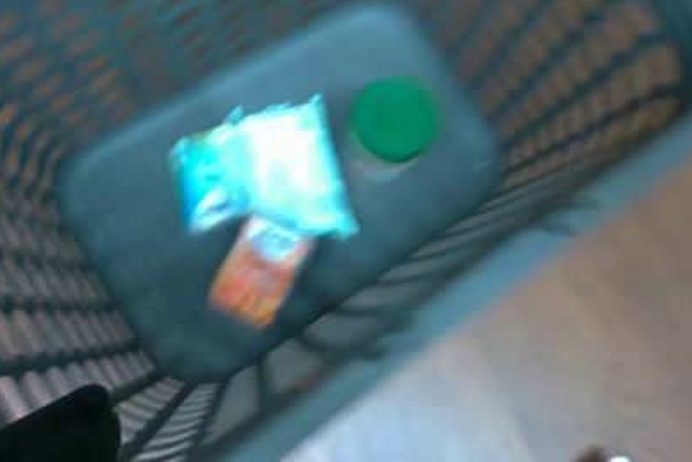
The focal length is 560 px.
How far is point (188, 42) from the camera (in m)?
0.434
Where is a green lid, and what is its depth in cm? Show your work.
Position in the image: (396, 111)
Edges: (352, 120), (438, 120)
Apparent span = 438 - 352 = 86 px
Physical span ~ 6.7 cm
Depth = focal length * physical span / apparent span = 560 * 6.7 / 86 = 43.6 cm
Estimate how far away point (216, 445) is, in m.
0.226
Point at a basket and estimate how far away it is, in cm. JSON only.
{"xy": [64, 37], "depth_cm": 35.6}
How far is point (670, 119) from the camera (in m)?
0.305
